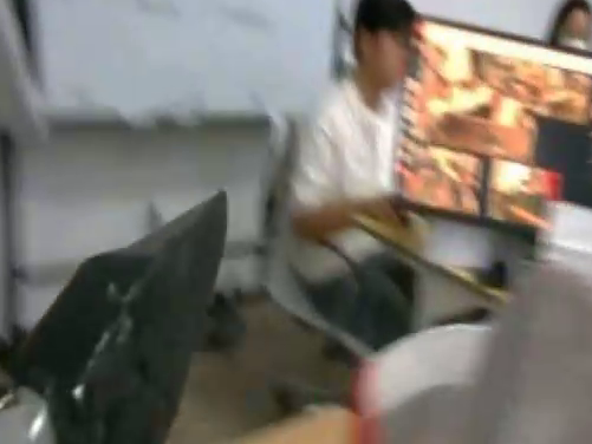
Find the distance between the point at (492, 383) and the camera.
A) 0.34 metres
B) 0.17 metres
A)
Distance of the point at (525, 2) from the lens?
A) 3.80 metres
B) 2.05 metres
A)
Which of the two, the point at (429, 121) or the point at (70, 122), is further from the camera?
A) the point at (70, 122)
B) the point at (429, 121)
A)
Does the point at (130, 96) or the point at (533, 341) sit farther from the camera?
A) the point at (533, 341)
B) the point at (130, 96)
B)
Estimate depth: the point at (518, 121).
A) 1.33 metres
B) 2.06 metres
A)
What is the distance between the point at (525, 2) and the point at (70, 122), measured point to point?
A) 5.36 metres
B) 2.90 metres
B)
